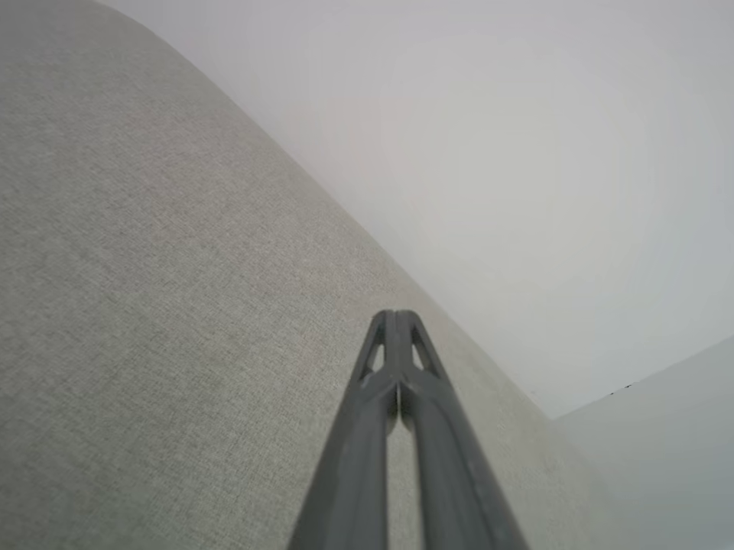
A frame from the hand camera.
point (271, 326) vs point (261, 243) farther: Point (261, 243)
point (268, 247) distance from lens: 0.30 m
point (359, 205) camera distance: 0.65 m
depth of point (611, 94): 0.50 m
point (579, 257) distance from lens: 0.64 m
